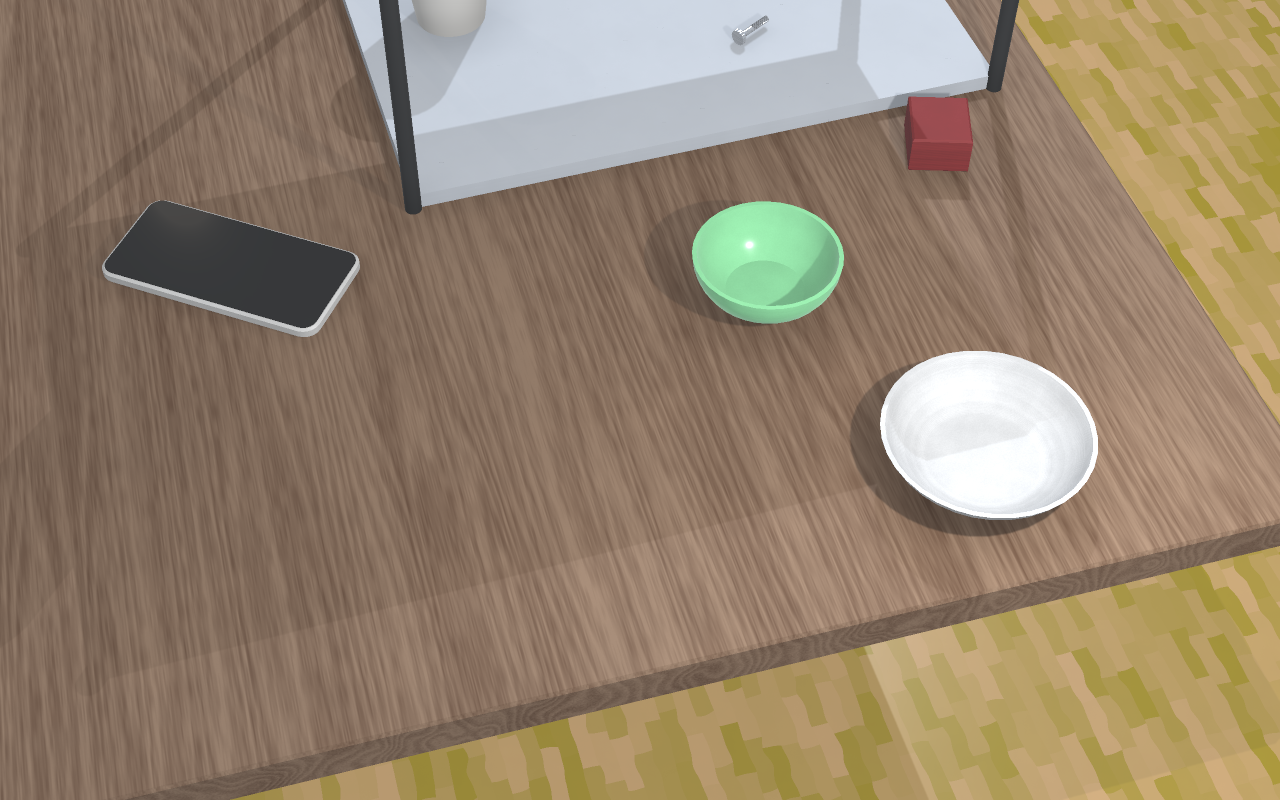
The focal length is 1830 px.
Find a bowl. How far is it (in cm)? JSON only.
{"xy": [989, 435], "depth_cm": 112.9}
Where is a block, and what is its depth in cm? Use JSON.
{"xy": [938, 134], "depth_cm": 127.1}
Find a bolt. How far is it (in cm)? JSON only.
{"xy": [742, 35], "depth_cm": 135.0}
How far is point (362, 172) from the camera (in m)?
1.284
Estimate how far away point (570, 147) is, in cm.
128.5
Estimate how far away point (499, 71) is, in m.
1.338
